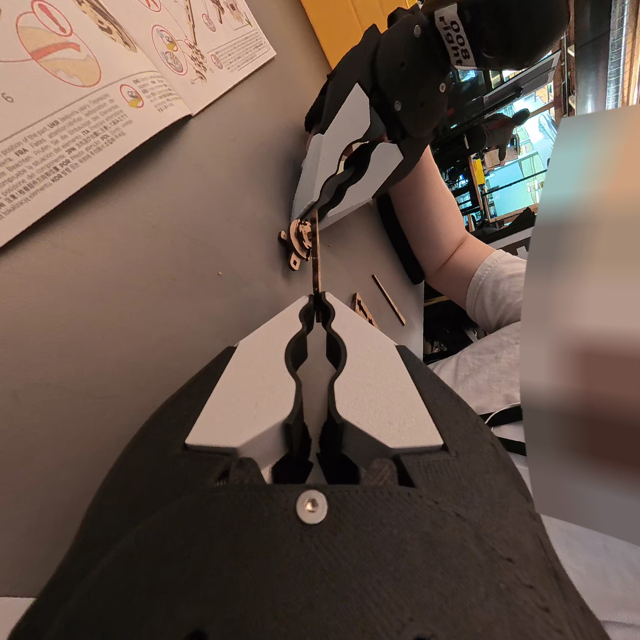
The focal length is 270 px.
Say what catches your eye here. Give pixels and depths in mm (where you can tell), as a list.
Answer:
- sheet (363, 310)
- hub (298, 239): 197 mm
- ring (315, 256)

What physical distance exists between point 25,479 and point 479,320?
1.649 ft

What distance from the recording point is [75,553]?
0.157 feet

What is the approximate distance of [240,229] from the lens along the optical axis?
17.3 cm

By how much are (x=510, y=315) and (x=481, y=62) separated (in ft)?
1.049

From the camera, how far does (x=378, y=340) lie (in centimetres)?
9.9

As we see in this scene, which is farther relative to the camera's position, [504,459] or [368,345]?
[368,345]

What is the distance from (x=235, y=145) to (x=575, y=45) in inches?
280.05

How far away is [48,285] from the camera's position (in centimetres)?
9.5

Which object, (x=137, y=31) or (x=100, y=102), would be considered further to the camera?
(x=137, y=31)

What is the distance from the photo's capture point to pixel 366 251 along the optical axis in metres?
0.332

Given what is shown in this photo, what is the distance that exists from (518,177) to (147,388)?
258.14 inches

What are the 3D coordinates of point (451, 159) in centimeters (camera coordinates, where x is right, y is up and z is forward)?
(164.9, 201.2, 335.9)

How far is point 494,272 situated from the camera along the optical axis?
39.4cm

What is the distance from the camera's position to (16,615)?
7.6 centimetres

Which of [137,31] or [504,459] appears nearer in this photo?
[504,459]

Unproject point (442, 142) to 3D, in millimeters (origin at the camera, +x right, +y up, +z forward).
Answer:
(857, 1242, 1879)

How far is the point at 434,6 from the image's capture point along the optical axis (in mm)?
175
